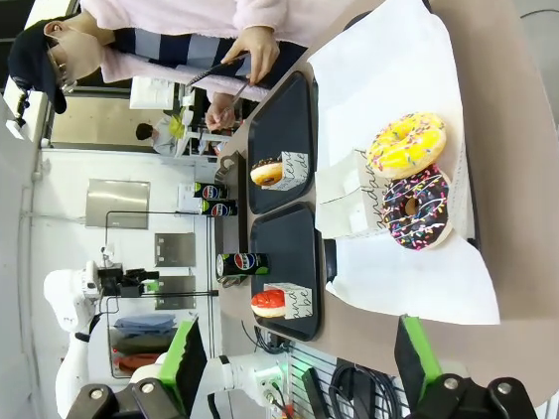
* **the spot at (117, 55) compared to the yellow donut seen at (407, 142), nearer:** The yellow donut seen at (407, 142).
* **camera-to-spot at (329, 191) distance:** 525mm.
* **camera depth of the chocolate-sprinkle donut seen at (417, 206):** 350mm.
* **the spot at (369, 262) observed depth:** 457mm.
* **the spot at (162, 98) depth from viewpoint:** 2885mm.
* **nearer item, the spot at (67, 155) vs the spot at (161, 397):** The spot at (161, 397).
